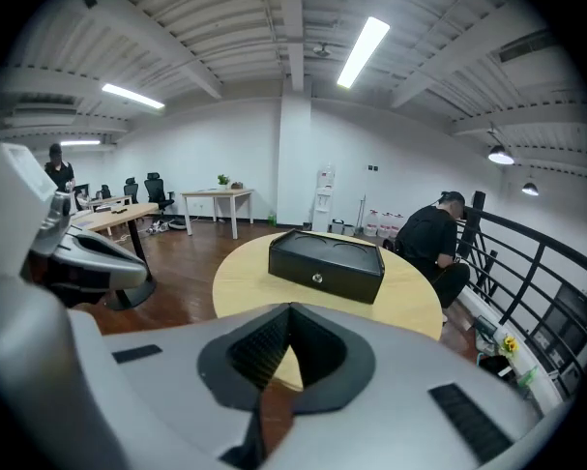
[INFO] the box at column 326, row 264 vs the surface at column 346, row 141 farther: surface at column 346, row 141
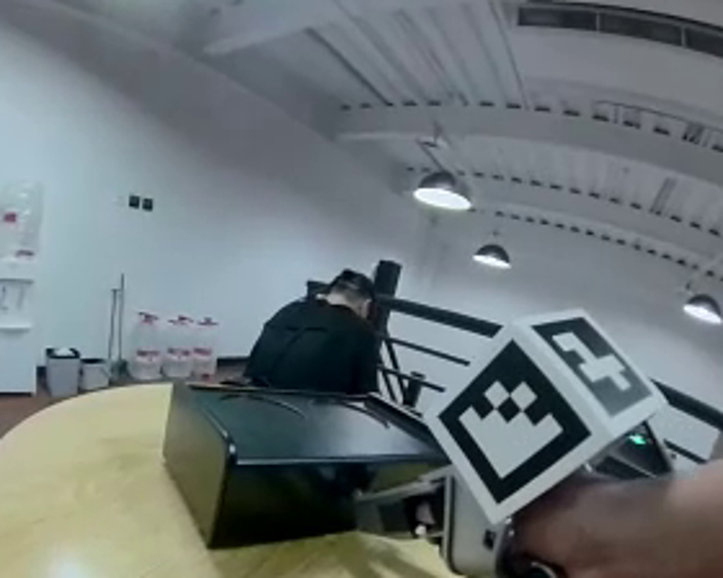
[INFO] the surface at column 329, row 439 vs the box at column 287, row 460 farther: surface at column 329, row 439
